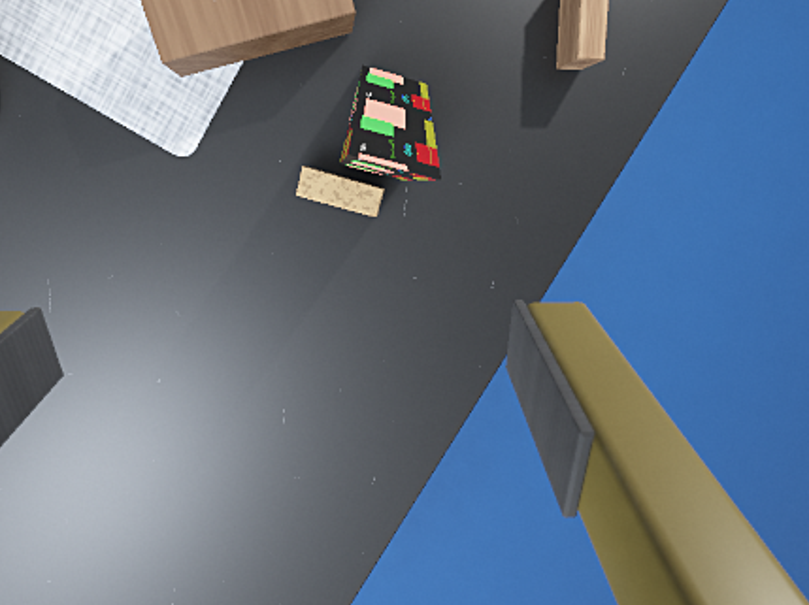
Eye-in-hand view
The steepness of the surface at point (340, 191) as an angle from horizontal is 0 deg.
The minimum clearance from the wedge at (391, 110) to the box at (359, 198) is 1 centimetre.
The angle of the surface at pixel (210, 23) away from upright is 90 deg.
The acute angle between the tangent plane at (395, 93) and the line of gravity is 28 deg.
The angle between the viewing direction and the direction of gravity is 16 deg.
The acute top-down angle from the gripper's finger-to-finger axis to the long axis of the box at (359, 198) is 16 deg.
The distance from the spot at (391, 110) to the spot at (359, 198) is 7 centimetres.
